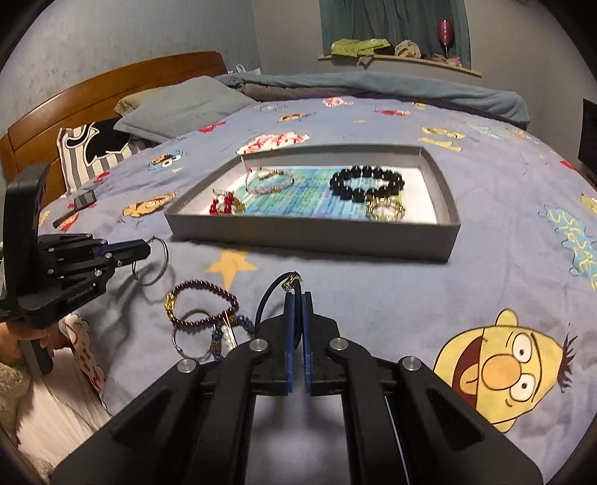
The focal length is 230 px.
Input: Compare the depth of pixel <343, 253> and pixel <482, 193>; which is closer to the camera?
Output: Pixel <343, 253> is nearer the lens.
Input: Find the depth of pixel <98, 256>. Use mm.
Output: 151 millimetres or so.
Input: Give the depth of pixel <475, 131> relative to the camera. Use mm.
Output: It's roughly 462 millimetres from the lens.
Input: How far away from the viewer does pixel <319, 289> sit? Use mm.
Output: It's about 166 millimetres away.
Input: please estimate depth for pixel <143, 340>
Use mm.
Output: It's about 169 millimetres away.
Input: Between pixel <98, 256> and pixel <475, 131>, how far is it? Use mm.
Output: Around 856 millimetres, point to point.
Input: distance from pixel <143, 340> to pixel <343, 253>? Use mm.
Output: The distance is about 202 millimetres.
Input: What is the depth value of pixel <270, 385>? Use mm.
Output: 64 millimetres, roughly.
